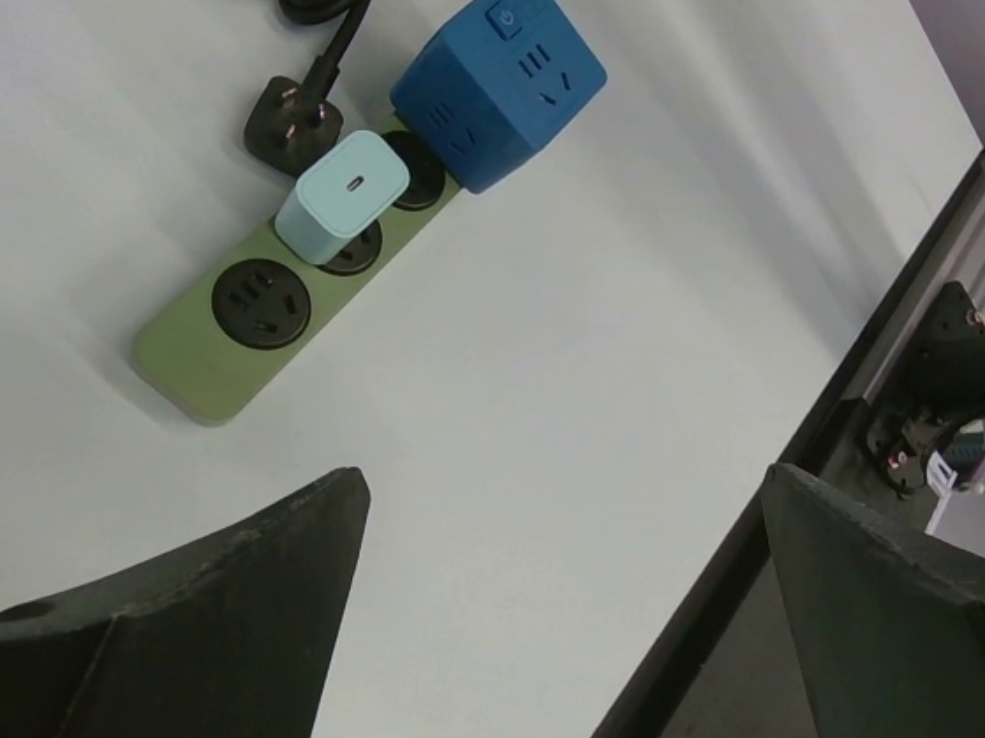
If a laser pointer's dot moved from the light blue charger to the blue cube plug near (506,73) on a screen displaying this picture, would it travel right or left?
=> Right
Would light from a torch held at the green power strip have to travel left or right across the picture to reach the blue cube plug?
=> Right
The green power strip never gets reached by a sideways scan starting at the image centre if the scan goes which way, left or right?
=> Right
A graduated filter darkens the photo progressively toward its top edge. Which of the light blue charger or the blue cube plug gets darkened more?
=> The blue cube plug
Suppose a camera move to centre the light blue charger is too small. Which side of centre will the light blue charger still be on, right or left?
=> Left
